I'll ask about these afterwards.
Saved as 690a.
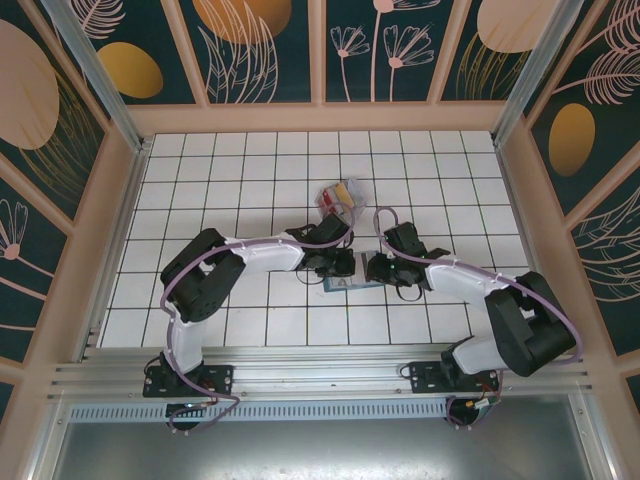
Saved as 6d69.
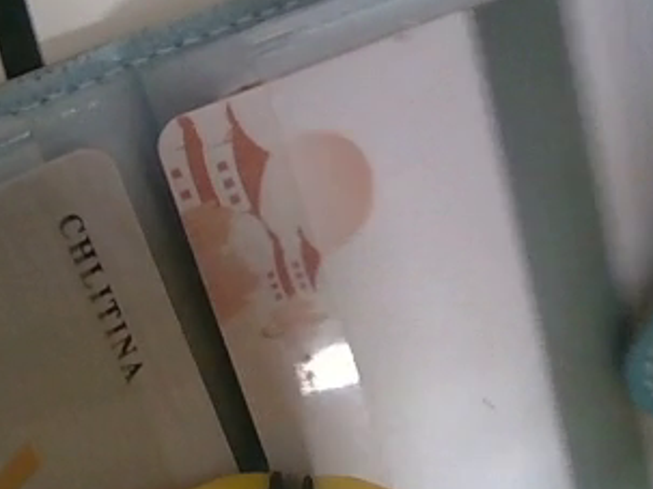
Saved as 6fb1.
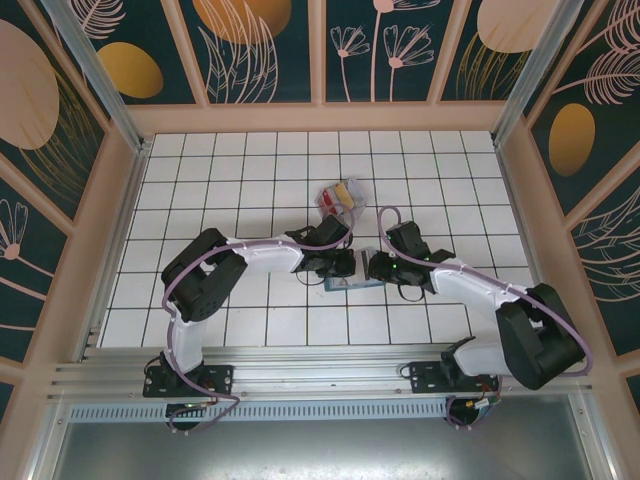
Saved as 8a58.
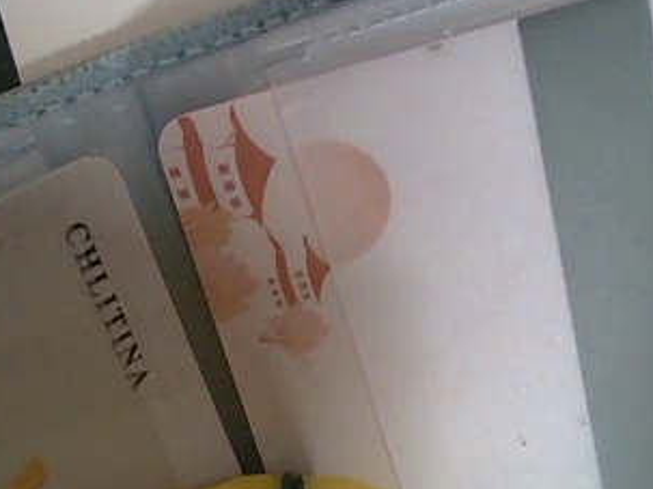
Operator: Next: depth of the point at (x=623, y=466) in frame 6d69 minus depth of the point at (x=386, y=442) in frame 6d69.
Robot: Approximately 2.4 cm
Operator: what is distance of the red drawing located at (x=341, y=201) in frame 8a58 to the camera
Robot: Approximately 8.4 cm
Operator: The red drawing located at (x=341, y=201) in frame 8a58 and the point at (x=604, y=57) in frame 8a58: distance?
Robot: Approximately 3.1 cm
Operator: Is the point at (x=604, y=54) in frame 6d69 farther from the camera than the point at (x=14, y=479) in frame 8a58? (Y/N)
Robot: Y
